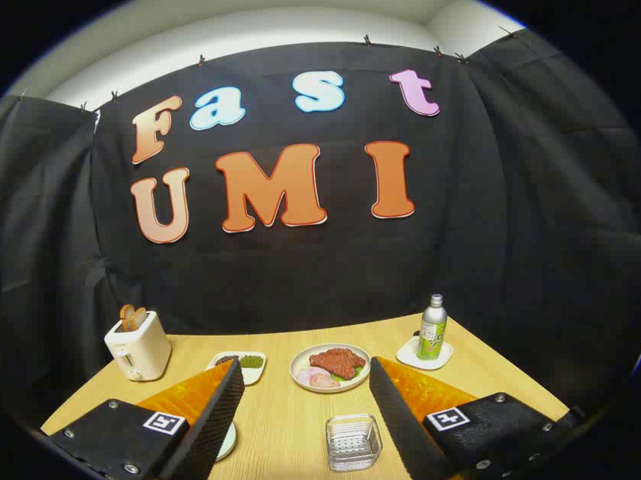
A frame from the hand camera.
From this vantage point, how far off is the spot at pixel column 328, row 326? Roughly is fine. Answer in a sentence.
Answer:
The range from the camera to the spot at pixel column 328, row 326 is 88 cm.
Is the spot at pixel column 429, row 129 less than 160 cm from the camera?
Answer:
yes
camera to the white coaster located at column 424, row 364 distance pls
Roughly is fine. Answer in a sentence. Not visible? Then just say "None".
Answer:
The camera's distance to the white coaster located at column 424, row 364 comes out to 49 cm.
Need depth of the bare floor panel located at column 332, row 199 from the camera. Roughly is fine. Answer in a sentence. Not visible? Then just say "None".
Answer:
None
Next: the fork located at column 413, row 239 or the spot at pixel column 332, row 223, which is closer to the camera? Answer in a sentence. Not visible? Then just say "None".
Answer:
None
